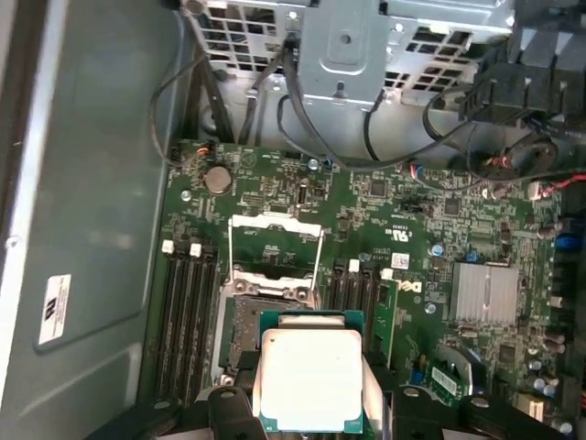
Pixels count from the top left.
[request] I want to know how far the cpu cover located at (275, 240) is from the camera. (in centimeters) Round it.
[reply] ~28 cm
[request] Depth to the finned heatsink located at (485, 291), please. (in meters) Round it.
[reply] ~0.26 m
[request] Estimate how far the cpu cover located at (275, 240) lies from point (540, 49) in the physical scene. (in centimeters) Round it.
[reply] ~20 cm
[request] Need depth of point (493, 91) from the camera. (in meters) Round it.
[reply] ~0.21 m
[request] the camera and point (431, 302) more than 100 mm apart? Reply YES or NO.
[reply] YES
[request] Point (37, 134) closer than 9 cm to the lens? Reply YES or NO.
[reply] NO
